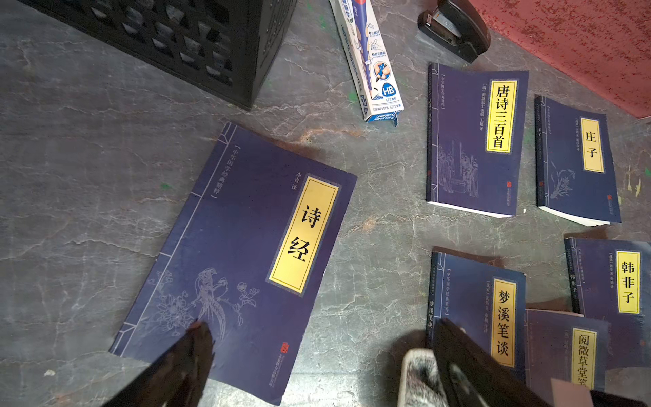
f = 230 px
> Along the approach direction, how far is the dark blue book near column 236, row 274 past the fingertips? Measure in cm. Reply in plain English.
It's 8.2cm.
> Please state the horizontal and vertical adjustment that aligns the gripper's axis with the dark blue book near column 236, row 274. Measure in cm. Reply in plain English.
Move 7.2cm left and 4.8cm down.
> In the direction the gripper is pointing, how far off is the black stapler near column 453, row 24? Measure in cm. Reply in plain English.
Roughly 32.5cm.
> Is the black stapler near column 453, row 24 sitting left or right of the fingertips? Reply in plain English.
I'm going with right.
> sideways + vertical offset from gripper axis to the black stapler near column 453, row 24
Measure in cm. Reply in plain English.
Go 18.1cm right and 15.1cm up.
